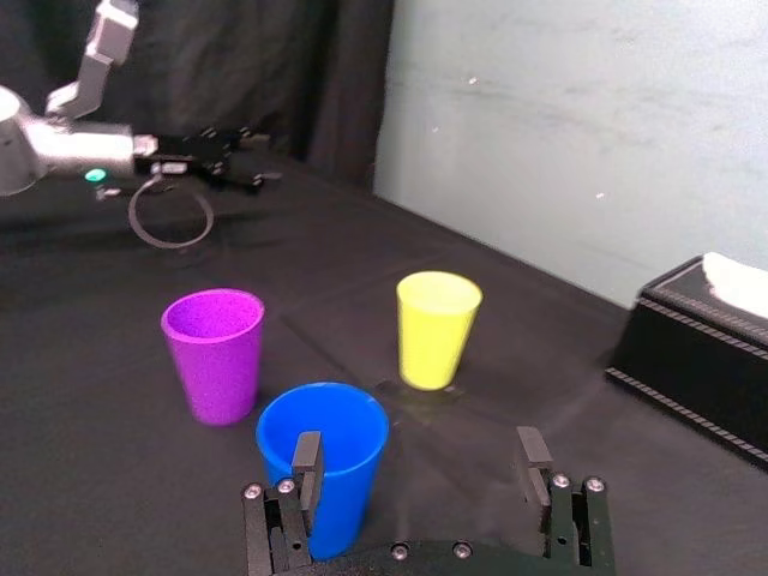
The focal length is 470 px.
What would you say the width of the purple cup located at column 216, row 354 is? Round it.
6 cm

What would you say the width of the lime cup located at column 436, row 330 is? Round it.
6 cm

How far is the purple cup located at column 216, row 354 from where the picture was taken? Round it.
30 cm

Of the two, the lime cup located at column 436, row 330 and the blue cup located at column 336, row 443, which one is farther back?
The lime cup

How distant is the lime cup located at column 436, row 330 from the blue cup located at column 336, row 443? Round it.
12 cm

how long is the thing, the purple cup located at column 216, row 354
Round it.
9 cm

